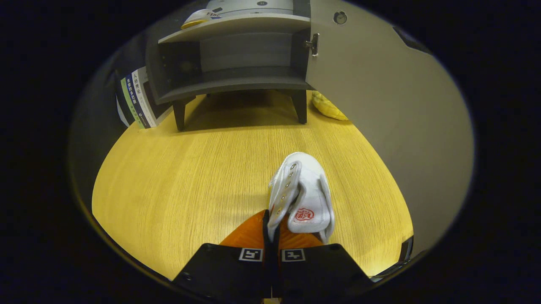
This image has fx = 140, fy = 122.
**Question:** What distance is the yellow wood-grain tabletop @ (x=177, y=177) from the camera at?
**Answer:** about 21.9 centimeters

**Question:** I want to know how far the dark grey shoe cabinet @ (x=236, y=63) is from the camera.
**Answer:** about 36.2 centimeters

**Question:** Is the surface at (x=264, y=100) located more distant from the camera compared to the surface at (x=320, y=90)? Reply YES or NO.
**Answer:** YES

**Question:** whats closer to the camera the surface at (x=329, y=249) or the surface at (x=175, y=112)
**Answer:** the surface at (x=329, y=249)

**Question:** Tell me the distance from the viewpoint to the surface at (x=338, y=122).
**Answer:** about 33.2 centimeters

